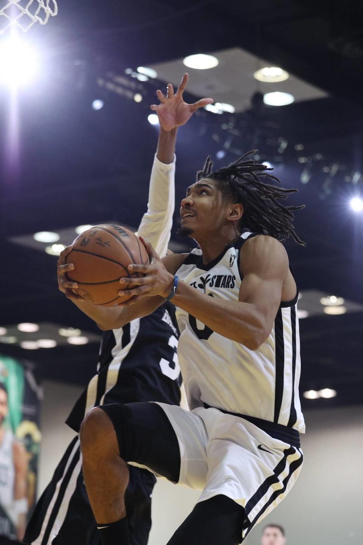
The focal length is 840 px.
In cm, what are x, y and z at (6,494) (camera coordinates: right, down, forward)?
(-280, 354, 1341)

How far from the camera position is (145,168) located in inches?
305

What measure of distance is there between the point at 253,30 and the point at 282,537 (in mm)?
7097

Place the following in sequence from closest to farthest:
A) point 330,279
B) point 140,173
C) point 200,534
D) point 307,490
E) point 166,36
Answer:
point 200,534 → point 166,36 → point 140,173 → point 330,279 → point 307,490

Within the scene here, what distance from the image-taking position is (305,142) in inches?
298

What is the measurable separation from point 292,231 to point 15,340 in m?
11.2

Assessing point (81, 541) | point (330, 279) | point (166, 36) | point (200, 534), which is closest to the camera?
point (200, 534)

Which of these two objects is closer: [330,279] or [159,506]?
[330,279]

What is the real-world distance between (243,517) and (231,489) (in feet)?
0.40

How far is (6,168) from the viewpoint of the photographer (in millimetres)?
7816

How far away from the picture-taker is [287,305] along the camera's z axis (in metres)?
3.30

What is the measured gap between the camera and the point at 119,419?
10.1ft

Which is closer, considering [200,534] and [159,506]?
[200,534]

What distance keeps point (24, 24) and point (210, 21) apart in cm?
137

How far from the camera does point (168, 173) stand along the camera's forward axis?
435cm

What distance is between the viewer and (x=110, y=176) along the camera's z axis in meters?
8.11

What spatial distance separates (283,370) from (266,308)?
34 centimetres

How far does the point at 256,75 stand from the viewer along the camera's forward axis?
6.84 meters

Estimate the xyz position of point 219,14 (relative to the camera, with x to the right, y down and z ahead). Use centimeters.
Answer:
(28, -189, 618)

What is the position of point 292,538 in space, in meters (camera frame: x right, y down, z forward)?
(2.05, 4.89, 15.43)

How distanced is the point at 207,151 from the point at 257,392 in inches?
182

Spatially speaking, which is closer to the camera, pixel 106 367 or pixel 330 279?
pixel 106 367

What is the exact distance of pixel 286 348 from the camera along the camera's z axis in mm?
3277
